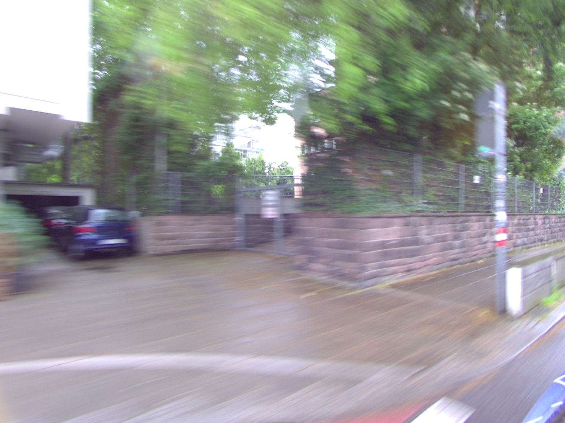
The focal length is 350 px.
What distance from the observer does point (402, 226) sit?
7.36 metres

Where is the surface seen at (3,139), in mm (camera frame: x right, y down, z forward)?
(-7864, -1954, 9924)

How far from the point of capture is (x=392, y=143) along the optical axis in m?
7.32

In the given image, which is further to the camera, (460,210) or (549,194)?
(549,194)

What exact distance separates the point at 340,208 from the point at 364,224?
2.08 ft

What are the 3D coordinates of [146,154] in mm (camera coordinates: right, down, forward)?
(-4642, -1886, 11949)

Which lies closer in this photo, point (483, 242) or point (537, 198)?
point (483, 242)

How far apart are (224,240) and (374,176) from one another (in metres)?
6.50

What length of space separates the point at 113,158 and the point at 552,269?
1496 cm

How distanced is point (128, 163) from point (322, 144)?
8.59 meters

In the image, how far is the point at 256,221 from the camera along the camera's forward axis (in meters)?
13.1

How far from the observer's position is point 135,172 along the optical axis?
1308cm

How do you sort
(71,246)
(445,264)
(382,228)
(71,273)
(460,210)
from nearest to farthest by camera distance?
(382,228), (71,273), (445,264), (460,210), (71,246)

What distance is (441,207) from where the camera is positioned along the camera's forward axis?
862cm

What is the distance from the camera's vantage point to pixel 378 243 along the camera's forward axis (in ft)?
22.5

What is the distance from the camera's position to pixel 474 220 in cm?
989

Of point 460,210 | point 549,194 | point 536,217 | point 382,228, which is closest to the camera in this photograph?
point 382,228

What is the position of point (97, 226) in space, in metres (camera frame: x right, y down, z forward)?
(-5.04, 0.40, 9.61)

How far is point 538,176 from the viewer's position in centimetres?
1439

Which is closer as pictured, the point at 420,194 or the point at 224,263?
the point at 420,194

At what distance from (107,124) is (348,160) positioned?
12348 millimetres

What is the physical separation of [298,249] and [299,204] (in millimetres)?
972

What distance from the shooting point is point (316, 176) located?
759 centimetres
